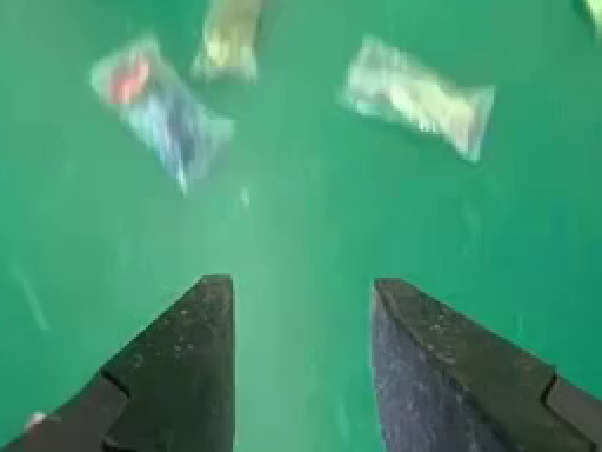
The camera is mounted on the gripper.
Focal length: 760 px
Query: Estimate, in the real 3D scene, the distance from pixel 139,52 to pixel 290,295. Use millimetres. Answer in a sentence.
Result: The vector from pixel 139,52 to pixel 290,295 has a length of 137 mm.
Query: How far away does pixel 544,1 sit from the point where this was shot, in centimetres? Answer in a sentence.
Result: Pixel 544,1 lies at roughly 42.0 cm from the camera.
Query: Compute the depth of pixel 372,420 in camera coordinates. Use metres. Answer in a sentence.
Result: Looking through the camera, pixel 372,420 is about 0.352 m away.
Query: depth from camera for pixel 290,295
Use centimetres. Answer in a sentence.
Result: The camera sees pixel 290,295 at a depth of 35.5 cm.
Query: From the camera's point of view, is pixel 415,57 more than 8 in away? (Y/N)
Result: Y
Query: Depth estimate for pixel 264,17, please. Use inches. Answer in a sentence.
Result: Seen from the camera, pixel 264,17 lies at a depth of 15.0 in.
